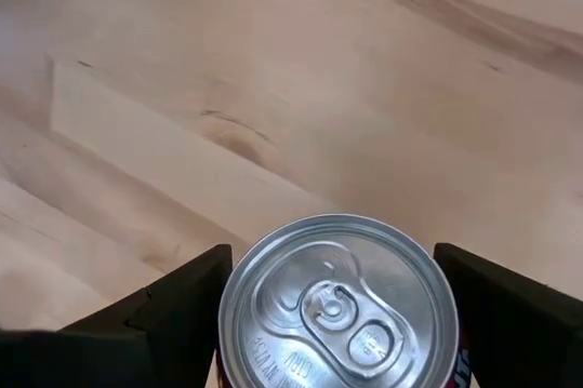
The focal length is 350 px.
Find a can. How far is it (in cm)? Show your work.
Location: (340, 319)
Opposite edges: (221, 301), (453, 301)
Size in the image = 453 − 221 = 232 px
Physical size ≈ 5.4 cm
Distance = focal length × physical size / size in the image = 350 × 5.4 / 232 = 8.1 cm
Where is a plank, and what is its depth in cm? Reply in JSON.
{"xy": [236, 194], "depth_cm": 18.1}
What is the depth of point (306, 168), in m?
0.165
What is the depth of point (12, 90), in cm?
20.6
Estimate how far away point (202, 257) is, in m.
0.095
